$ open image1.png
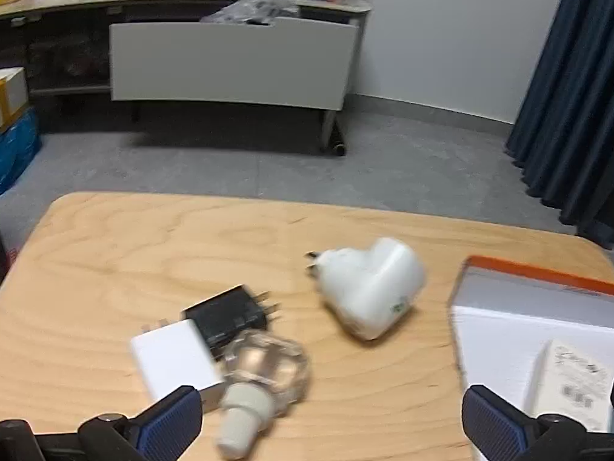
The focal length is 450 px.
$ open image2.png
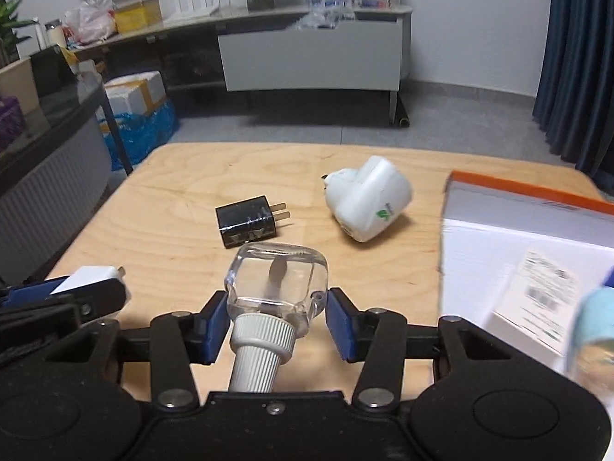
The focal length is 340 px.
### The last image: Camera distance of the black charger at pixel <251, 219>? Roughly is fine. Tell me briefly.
0.27 meters.

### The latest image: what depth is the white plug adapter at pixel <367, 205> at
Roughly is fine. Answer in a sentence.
Its depth is about 0.24 meters.

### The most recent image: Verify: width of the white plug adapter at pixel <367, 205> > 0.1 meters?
no

